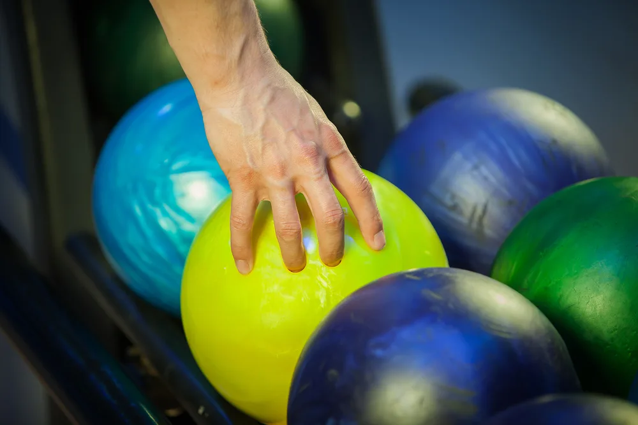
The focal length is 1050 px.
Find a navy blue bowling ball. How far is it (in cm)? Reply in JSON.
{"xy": [489, 165], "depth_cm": 95.7}
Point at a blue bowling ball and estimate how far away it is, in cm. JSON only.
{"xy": [155, 192], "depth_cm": 95.4}
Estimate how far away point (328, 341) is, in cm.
69.6
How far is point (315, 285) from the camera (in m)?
0.773
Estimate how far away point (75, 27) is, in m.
1.217
